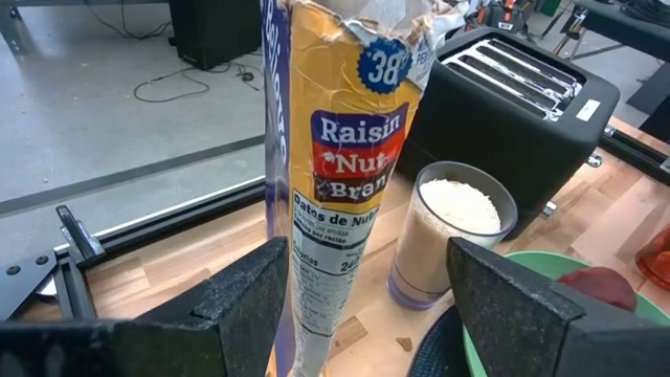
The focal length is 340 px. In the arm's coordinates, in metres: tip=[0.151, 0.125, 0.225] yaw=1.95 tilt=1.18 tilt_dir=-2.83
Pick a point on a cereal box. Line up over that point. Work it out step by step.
Cereal box: at (335, 209)
Where the gripper would land: (344, 317)
Gap right in the picture: about -0.013 m
Gap up in the picture: about 0.004 m
Picture right, in the arm's axes = (cos(yaw), sin(yaw)) = (cos(1.95), sin(1.95)) = (-0.370, 0.929)
Picture up, in the arm's axes = (-sin(yaw), cos(yaw)) = (-0.929, -0.370)
Move = gap right * picture right + gap up * picture up = -0.013 * (-0.370, 0.929) + 0.004 * (-0.929, -0.370) = (0.001, -0.014) m
New position = tip + move = (0.151, 0.125) + (0.001, -0.014) = (0.152, 0.111) m
Length of the move = sqrt(0.001^2 + (-0.014)^2) = 0.014 m
Lined up before the move (within 0.02 m)? 0.014 < 0.02, so yes
